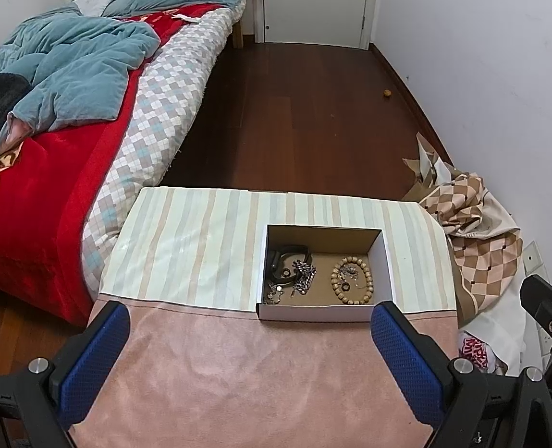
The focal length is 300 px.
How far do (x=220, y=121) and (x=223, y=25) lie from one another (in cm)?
49.3

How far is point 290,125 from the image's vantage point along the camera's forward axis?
1.377 metres

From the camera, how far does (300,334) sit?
0.393 m

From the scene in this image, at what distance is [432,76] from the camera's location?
1237 millimetres

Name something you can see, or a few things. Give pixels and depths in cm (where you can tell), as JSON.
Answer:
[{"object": "desk", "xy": [247, 394], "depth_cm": 34.0}, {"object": "bead bracelet", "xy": [353, 279]}, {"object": "open box", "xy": [324, 314], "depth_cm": 37.4}, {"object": "dark band", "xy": [285, 259]}]

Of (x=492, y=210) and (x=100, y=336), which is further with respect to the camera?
(x=492, y=210)

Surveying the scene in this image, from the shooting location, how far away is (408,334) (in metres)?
0.088

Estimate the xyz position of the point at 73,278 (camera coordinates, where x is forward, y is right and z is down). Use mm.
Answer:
(429, -359, 101)

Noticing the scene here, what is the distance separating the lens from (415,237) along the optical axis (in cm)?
48.6

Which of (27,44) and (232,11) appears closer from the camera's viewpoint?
(27,44)

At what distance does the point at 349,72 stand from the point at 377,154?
0.864 metres

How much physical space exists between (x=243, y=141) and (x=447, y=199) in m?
0.892

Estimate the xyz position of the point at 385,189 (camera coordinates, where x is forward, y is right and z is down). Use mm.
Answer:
(1163, 457, -141)

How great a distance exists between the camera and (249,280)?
438 millimetres

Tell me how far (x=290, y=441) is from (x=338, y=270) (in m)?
0.263

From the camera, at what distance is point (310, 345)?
38.5cm

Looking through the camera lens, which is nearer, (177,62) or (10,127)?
(10,127)

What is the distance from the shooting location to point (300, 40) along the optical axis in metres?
2.039
